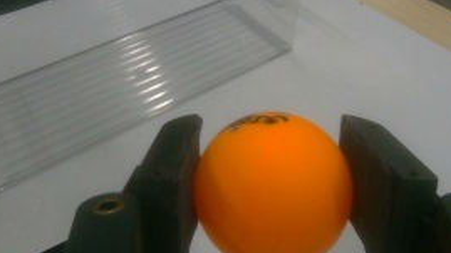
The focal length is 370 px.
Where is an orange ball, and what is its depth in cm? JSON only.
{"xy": [274, 176], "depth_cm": 7.3}
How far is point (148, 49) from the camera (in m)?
0.227
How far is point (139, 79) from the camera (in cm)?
24.3
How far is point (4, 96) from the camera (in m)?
0.189
